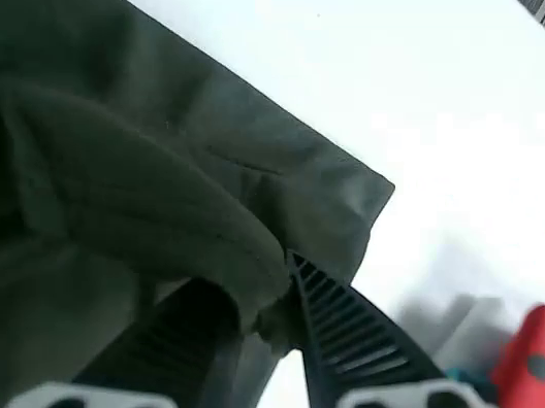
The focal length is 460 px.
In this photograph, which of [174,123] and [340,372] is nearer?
[340,372]

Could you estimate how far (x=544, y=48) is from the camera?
235 mm

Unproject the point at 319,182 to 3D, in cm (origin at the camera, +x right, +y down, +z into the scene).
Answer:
(1.9, -0.8, 18.3)

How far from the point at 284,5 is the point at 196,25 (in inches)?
1.56

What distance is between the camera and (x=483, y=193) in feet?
0.719

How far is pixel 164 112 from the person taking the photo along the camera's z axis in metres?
0.169

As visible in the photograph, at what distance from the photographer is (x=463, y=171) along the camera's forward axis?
21.7cm

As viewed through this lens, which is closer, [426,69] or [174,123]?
[174,123]

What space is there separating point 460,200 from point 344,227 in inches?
2.74

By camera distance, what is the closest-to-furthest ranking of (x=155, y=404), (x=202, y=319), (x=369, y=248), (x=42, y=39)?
(x=155, y=404) < (x=202, y=319) < (x=42, y=39) < (x=369, y=248)

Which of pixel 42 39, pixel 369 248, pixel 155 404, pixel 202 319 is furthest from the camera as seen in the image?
pixel 369 248

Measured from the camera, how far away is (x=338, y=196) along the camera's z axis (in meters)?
0.185

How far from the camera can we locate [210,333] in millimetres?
102

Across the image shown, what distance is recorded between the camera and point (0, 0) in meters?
0.159

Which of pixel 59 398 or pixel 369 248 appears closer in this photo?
pixel 59 398

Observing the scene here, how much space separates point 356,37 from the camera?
0.209m

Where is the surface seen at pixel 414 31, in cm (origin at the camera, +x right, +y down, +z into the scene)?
(6.7, -8.2, 21.6)

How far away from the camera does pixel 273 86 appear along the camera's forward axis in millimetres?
197

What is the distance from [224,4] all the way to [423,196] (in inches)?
4.77

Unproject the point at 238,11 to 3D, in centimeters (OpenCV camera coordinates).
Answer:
(-1.4, -8.1, 19.6)

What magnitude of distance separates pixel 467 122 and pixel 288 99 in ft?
0.294

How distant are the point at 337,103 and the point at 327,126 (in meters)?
0.011

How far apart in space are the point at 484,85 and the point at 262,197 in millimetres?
132
